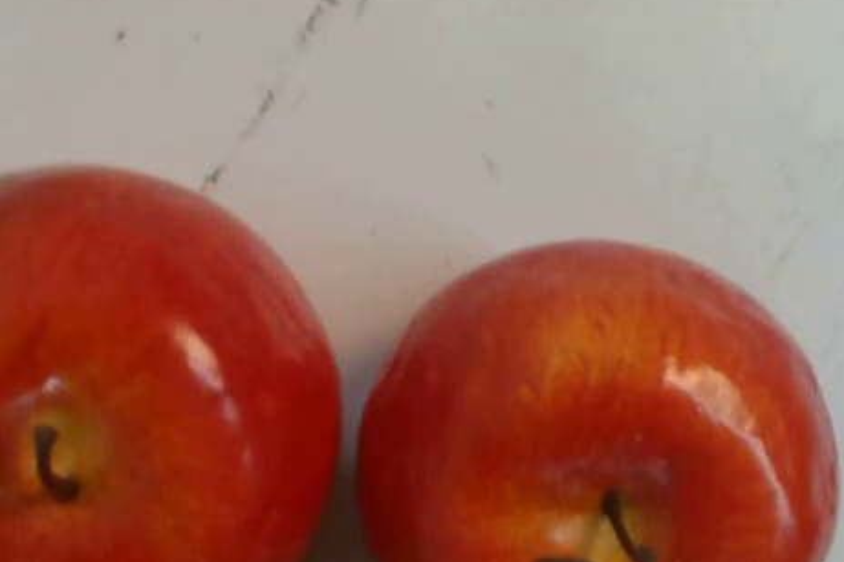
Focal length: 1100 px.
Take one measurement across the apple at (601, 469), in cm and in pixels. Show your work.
Physical span ≈ 7.8 cm
Edge pixels: (361, 425), (836, 513)
Span in pixels = √((836 - 361)² + (513 - 425)²) = 483 px
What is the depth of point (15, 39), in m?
0.204
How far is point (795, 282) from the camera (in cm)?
22.4
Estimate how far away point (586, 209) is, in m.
0.218
